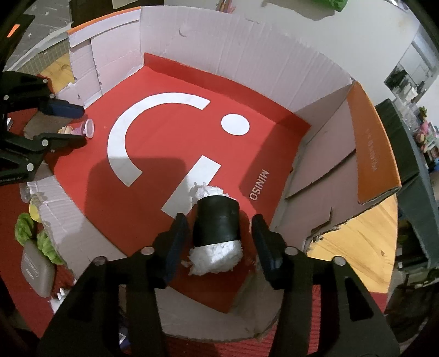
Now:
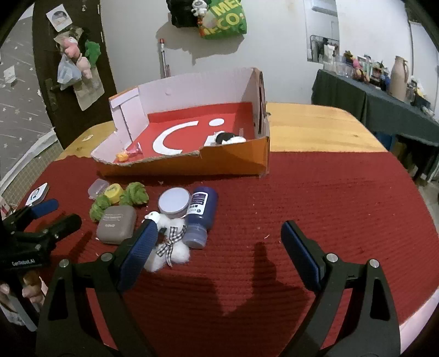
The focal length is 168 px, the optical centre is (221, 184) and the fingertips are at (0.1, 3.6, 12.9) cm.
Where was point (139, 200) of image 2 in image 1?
[51, 259]
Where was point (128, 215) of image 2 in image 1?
[44, 276]
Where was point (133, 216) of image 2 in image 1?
[49, 279]
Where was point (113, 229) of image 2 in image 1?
[34, 283]
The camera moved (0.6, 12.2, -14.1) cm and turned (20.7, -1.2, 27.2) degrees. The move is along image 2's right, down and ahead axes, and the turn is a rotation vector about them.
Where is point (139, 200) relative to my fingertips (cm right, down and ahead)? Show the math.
Match in image 1: (51, 259)
Lens distortion: too large to triangulate
Estimated depth ≈ 18.2 cm
Right of the camera ≈ -9.7 cm
Down from the camera ≈ 1.9 cm
From the fingertips = (right, down, depth) − fingertips = (-9.7, 1.9, 18.2) − (0.1, 3.6, 12.9) = (-9.8, -1.7, 5.3) cm
Between the fingers? no
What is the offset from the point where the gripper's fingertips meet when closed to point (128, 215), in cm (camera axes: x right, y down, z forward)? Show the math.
Match in image 1: (44, 276)
Lens distortion: too large to triangulate
Estimated depth ≈ 16.3 cm
Right of the camera ≈ -10.2 cm
Down from the camera ≈ 3.4 cm
From the fingertips = (right, down, depth) − fingertips = (-10.2, 3.4, 16.3) − (0.1, 3.6, 12.9) = (-10.3, -0.2, 3.4) cm
Between the fingers? no
